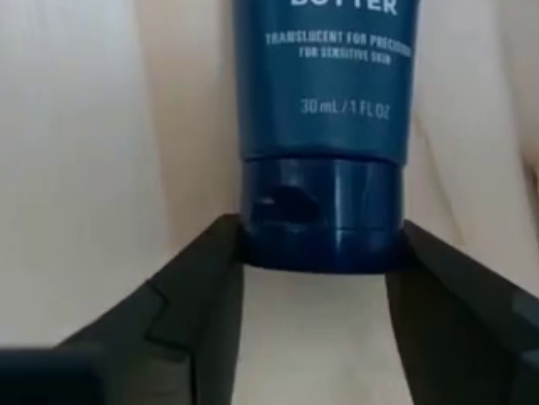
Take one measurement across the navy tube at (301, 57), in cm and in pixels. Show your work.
Actual span ≈ 3.2 cm
Opposite edges: (237, 57), (412, 57)
Span in the image = 412 - 237 = 175 px
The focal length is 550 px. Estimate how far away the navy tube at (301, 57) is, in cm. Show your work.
Distance = focal length * actual span / span in the image = 550 * 3.2 / 175 = 10.1 cm
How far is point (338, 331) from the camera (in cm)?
11.5
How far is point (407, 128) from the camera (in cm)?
9.9
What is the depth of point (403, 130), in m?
0.098
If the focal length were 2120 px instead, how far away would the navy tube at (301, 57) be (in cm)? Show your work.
Distance = focal length * actual span / span in the image = 2120 * 3.2 / 175 = 38.8 cm
